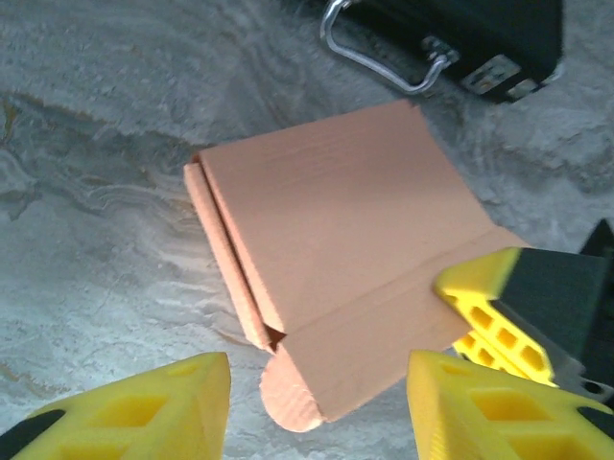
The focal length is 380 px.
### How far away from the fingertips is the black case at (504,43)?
30.6 centimetres.

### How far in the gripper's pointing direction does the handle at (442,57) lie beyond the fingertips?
26.1 centimetres.

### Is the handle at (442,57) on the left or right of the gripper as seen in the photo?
Right.

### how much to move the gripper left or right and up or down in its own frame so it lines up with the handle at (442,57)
10.0 centimetres right, then 6.8 centimetres up.

